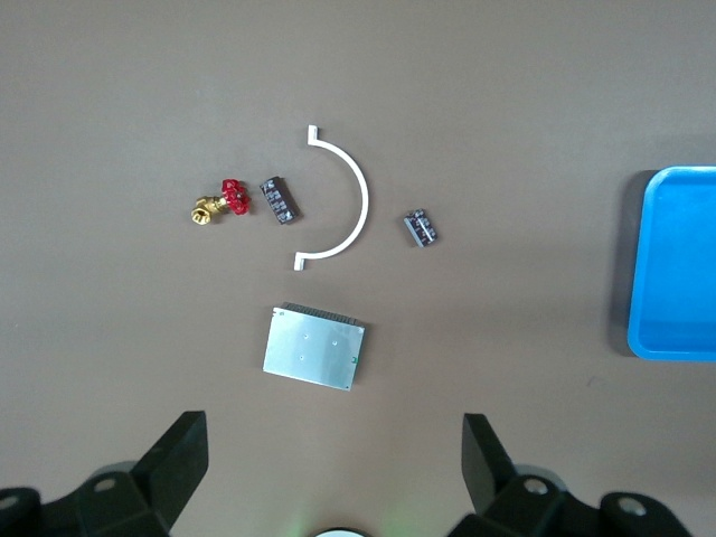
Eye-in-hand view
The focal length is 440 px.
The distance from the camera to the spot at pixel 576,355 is 25 inches.
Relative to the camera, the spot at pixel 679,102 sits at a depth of 22 inches.
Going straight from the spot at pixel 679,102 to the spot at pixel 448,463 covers 24 inches.
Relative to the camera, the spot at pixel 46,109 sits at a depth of 24 inches.
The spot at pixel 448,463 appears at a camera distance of 27 inches.
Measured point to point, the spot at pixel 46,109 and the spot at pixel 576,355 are 33 inches apart.
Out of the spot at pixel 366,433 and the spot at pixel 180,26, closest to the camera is the spot at pixel 180,26.
